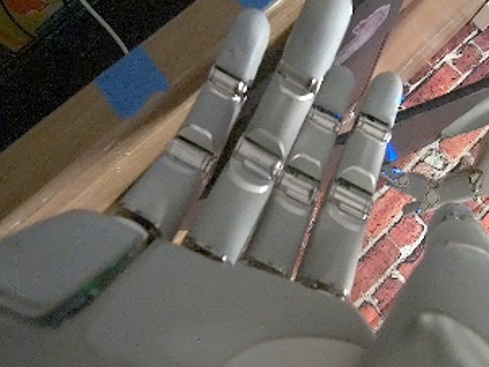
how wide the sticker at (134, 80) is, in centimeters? The sticker at (134, 80): about 2.3 centimeters.
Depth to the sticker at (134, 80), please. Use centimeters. 14.2 centimeters.
